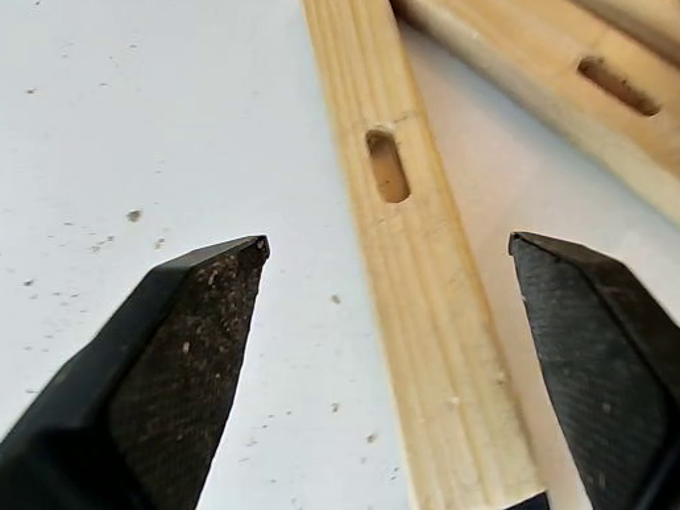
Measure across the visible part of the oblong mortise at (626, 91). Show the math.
Actual size ≈ 3.1 cm
Endpoints: (581, 58), (657, 113)
Apparent size = √((657 − 581)² + (113 − 58)²) = 94 px
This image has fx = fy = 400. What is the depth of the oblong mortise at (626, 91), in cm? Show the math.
Depth = focal length × actual size ÷ apparent size = 400 × 3.1 ÷ 94 = 13.2 cm
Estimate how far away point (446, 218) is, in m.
0.13
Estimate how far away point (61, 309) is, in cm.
15.9
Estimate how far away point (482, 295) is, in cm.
12.2
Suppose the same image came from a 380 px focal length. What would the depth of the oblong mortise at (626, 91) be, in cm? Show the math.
Depth = focal length × actual size ÷ apparent size = 380 × 3.1 ÷ 94 = 12.5 cm
